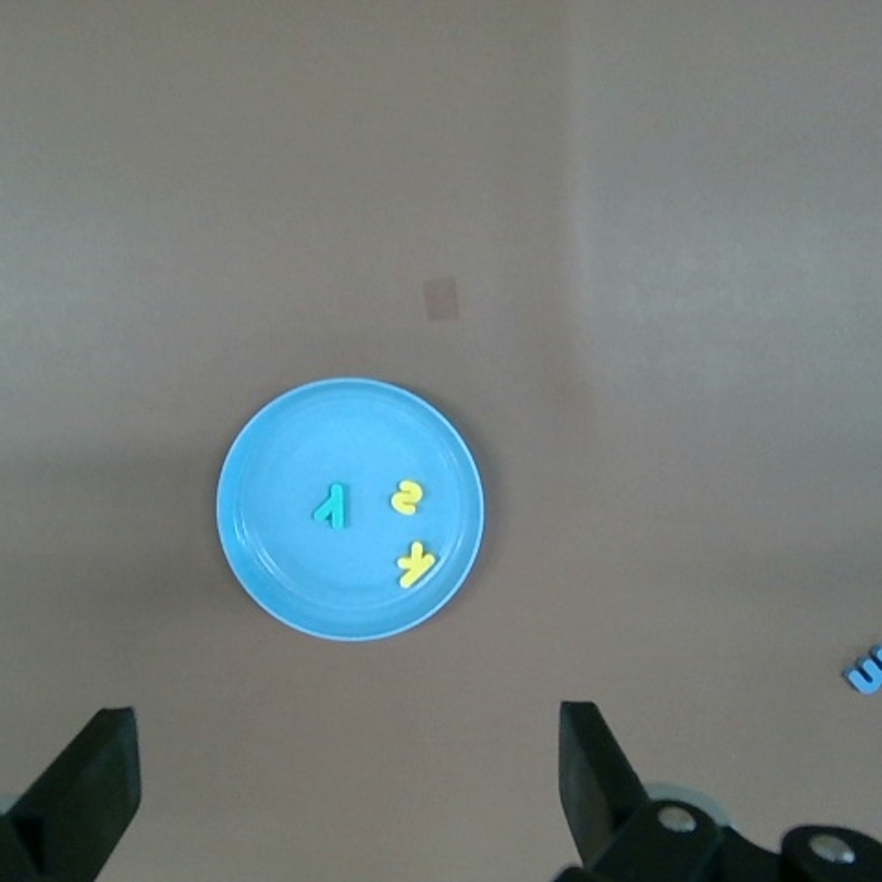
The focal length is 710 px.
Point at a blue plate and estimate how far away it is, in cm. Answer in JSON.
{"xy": [272, 570], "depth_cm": 54.9}
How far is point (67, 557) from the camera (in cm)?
56.3
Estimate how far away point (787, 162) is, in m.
0.505
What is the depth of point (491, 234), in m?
0.519
